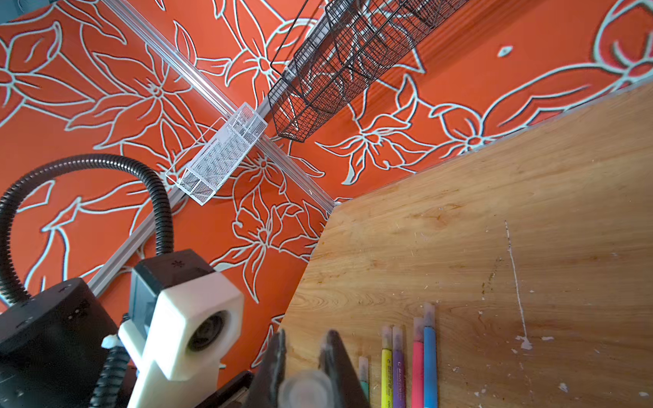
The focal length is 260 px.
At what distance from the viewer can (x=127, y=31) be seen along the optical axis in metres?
0.686

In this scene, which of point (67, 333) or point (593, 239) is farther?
point (593, 239)

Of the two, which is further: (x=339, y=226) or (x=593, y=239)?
(x=339, y=226)

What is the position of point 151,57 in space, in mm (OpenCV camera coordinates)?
(-518, -405, 712)

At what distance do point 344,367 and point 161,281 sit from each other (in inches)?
3.05

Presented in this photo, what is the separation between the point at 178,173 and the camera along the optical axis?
2.247 ft

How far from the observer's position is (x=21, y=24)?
0.544 meters

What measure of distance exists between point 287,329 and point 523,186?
0.582 m

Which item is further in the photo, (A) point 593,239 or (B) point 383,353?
(B) point 383,353

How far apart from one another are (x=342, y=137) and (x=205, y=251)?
0.483 m

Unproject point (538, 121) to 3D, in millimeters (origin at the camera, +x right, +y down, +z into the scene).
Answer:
(394, -147, 518)

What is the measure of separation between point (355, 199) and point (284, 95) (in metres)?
0.373

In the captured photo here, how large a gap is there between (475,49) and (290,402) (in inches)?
22.61

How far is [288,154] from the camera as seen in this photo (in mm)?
884

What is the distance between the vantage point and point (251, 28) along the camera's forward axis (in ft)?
1.945

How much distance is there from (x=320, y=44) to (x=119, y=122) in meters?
0.547

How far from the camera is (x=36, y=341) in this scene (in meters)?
0.127

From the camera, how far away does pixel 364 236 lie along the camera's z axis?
0.678 m

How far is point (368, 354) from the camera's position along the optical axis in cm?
45.0

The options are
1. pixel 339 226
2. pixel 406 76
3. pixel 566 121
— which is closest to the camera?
pixel 566 121

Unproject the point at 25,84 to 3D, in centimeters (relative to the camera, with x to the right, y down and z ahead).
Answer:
(-68.8, -25.7, 52.6)

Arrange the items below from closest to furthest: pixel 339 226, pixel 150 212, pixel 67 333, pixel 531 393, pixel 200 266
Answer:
pixel 200 266, pixel 67 333, pixel 531 393, pixel 150 212, pixel 339 226

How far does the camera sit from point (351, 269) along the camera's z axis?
636 mm
